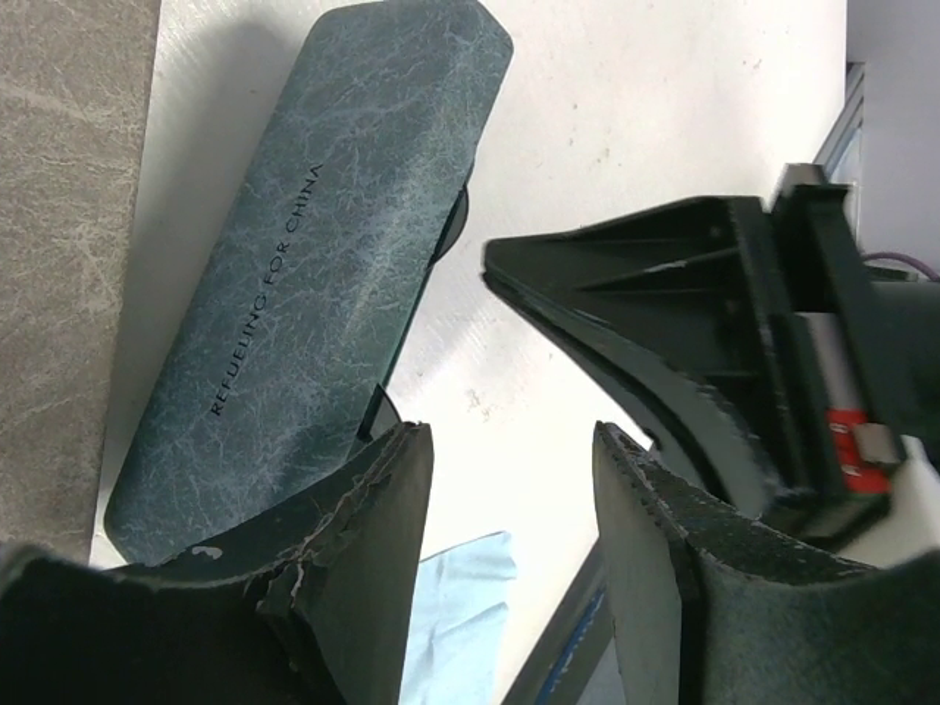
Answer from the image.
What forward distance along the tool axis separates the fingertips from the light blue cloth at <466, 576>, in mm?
The light blue cloth at <466, 576> is 40 millimeters ahead.
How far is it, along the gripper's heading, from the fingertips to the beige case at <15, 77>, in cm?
That'd be 4 centimeters.
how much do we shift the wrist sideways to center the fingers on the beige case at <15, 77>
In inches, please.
4 inches left, approximately.
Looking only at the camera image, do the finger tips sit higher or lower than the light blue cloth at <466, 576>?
The finger tips are higher in the camera image.
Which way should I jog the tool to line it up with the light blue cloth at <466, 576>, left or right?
Looks like left.
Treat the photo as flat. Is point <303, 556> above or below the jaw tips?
Point <303, 556> appears below the jaw tips in the photo.
